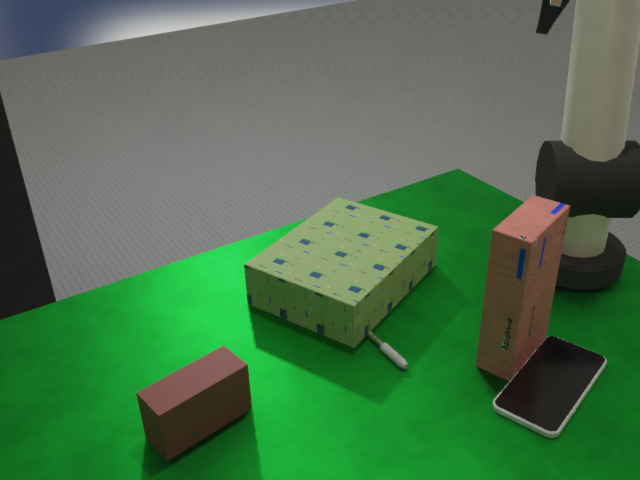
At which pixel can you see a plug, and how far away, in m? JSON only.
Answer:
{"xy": [389, 351], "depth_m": 0.789}

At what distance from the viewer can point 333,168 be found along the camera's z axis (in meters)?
2.998

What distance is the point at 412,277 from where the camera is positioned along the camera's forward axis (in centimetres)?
90.0

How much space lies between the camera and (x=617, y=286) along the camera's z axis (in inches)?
35.63

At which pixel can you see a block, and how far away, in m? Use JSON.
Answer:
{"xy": [195, 401], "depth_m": 0.667}

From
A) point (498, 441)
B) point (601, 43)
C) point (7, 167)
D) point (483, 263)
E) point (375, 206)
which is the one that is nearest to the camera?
point (498, 441)

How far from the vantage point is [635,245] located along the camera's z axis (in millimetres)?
2410

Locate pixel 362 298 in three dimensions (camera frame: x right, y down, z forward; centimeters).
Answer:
(4.8, 6.7, 79.1)

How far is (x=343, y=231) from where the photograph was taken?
3.020 ft

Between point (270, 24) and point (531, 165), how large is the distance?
9.335ft

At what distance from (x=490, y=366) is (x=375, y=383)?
0.129 m

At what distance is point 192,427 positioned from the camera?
0.678 m

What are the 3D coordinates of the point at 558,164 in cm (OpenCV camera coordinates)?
(28.9, -9.1, 84.1)

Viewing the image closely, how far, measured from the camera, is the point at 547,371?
75.7 centimetres

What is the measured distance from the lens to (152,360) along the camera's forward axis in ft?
2.622

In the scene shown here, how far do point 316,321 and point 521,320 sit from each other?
239 millimetres

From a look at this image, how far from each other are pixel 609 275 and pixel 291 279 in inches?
16.18

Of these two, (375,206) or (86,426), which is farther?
(375,206)

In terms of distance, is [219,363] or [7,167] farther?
[7,167]
